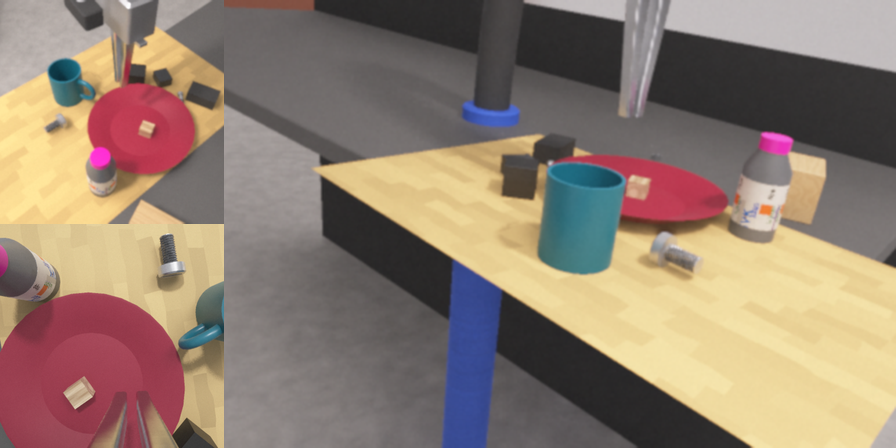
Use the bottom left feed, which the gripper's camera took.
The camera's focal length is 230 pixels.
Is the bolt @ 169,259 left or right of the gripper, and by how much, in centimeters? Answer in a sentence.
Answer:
The lateral offset of the bolt @ 169,259 from the gripper fingertips is 4.1cm right.
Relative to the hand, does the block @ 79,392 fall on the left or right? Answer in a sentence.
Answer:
Relative to my fingers, the block @ 79,392 is on my left.
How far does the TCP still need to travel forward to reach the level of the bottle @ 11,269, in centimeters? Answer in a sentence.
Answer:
For the fingertips to be even with the bottle @ 11,269, the arm must advance 1.9cm.
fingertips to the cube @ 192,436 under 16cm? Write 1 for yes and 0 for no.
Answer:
1
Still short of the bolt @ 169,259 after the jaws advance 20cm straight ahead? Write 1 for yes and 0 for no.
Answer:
0
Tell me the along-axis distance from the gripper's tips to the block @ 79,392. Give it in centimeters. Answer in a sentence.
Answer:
Ignoring sideways offset, the block @ 79,392 is ahead of the fingertips along the approach axis by 8.4cm.
